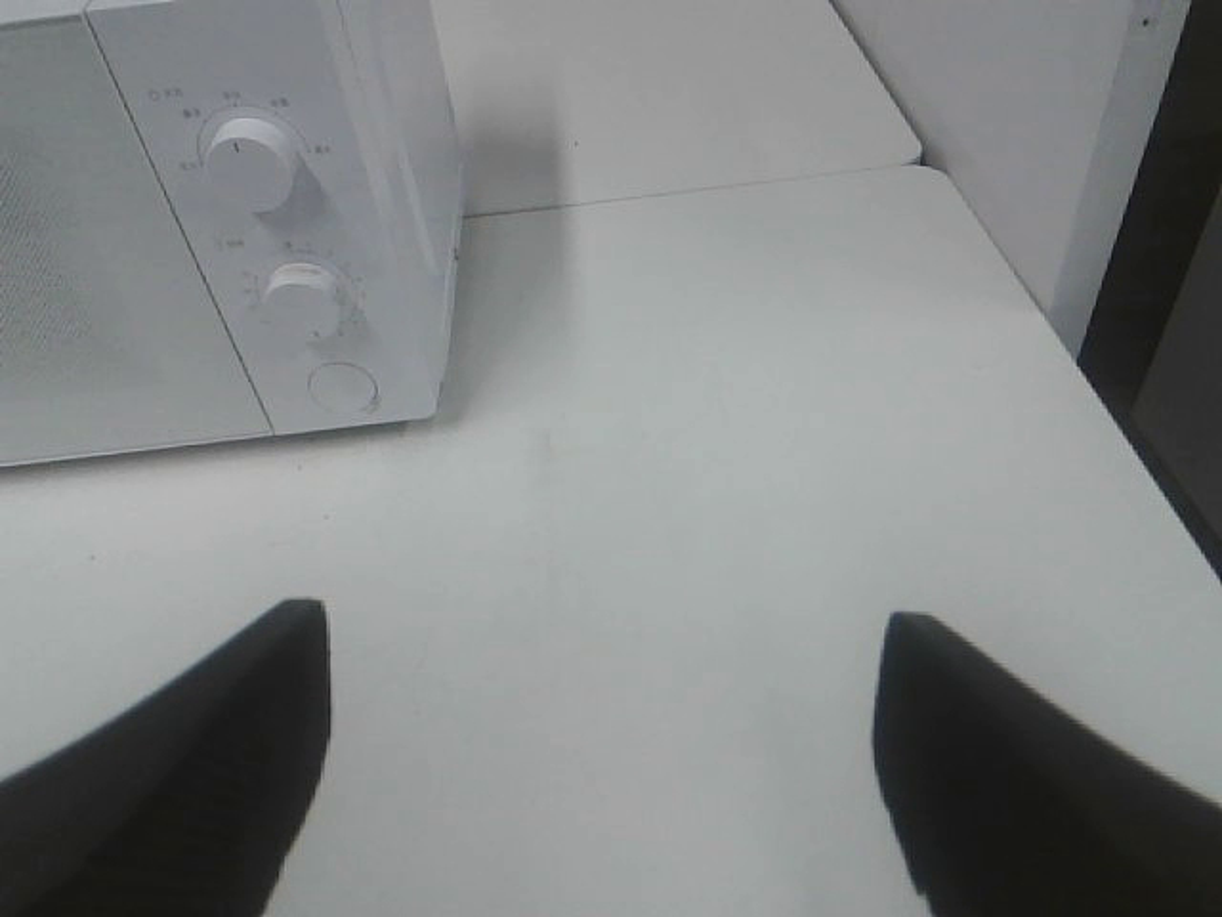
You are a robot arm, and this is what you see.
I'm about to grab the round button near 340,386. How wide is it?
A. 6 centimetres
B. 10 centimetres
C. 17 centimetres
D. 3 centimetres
D
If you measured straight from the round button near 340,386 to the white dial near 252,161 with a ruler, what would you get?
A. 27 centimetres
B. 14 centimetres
B
